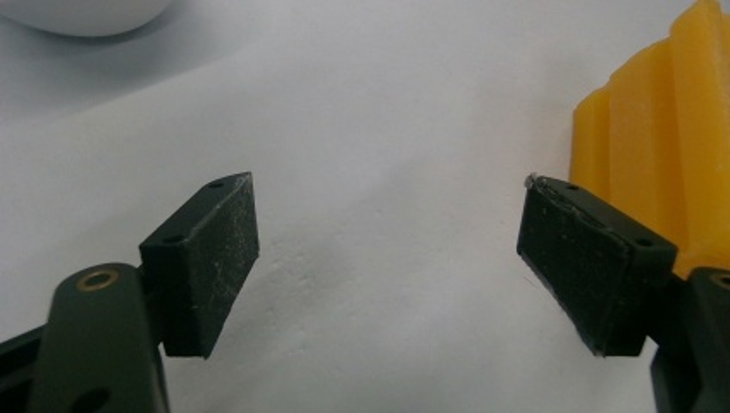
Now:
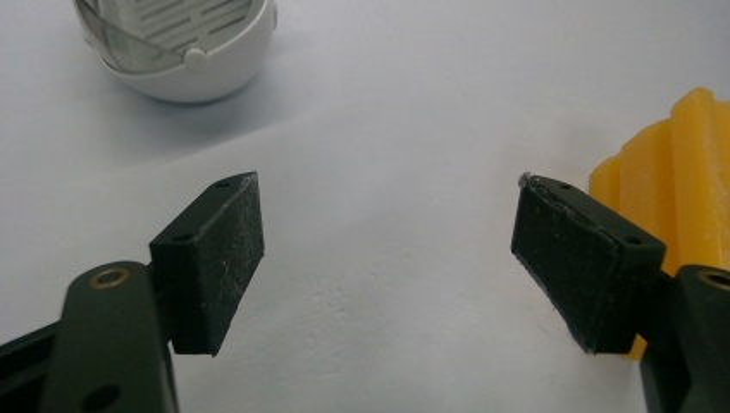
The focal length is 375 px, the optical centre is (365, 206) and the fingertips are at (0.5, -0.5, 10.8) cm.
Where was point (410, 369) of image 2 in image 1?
[387, 337]
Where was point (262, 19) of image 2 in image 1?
out of view
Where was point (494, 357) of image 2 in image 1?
[480, 315]
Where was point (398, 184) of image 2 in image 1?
[365, 129]
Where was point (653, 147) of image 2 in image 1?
[649, 72]
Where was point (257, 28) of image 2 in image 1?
out of view
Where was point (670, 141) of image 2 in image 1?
[670, 63]
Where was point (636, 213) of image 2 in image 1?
[629, 147]
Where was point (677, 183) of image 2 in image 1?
[680, 110]
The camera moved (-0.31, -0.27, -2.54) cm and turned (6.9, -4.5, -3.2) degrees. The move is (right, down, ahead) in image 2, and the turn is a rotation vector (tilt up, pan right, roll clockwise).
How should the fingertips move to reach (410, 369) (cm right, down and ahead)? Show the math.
In image 1: (387, 337)
Lens distortion: small
Corrected for the turn = (387, 337) rotated by (-6.9, 4.5, 3.2) degrees = (410, 393)
Parallax in y = 393 − 369 = 24 px
Pixels from centre = 393 − 206 = 187 px
Depth = (focal length × move down − pixels from centre × move ahead) ÷ parallax = (375 × (-0.27) − 187 × (-2.54)) ÷ 24 = (-101.25 − (-474.98)) ÷ 24 = 373.73 ÷ 24 = 15.6 cm
Right of the camera = (x − centre x) × depth ÷ focal length = (410 − 365) × 15.6 ÷ 375 = 1.9 cm
Down from the camera = (y − centre y) × depth ÷ focal length = (369 − 206) × 15.6 ÷ 375 = 6.8 cm
From the fingertips = (right, down, depth) − fingertips = (1.9, 6.8, 15.6) − (0.5, -0.5, 10.8) = (1.4, 7.3, 4.8) cm
Is that point where the fingertips would close? no
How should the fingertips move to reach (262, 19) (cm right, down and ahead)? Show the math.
In image 1: out of view, so can't triangulate
Depth ≈ 17.7 cm
Right of the camera = (x − centre x) × depth ÷ focal length = (262 − 365) × 17.7 ÷ 375 = -4.9 cm
Down from the camera = (y − centre y) × depth ÷ focal length = (19 − 206) × 17.7 ÷ 375 = -8.8 cm
From the fingertips = (right, down, depth) − fingertips = (-4.9, -8.8, 17.7) − (0.5, -0.5, 10.8) = (-5.4, -8.3, 6.9) cm
Is that point where the fingertips would close? no
